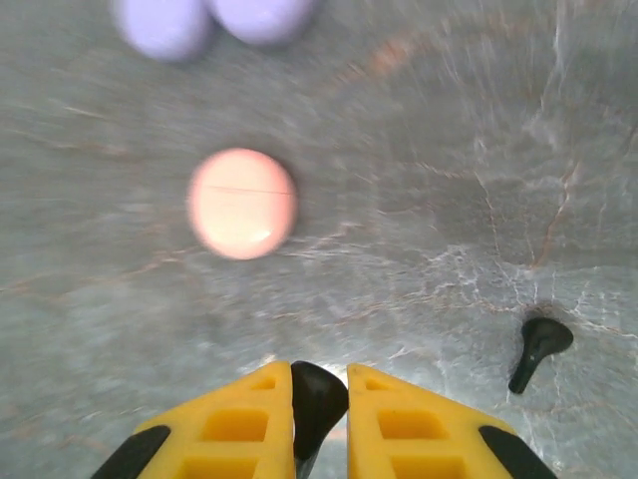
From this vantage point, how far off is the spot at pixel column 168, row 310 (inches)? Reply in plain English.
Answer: Maybe 8.3 in.
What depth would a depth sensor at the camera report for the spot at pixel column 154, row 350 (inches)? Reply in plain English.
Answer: 8.5 in or so.
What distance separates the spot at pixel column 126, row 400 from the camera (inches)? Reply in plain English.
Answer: Roughly 8.9 in.
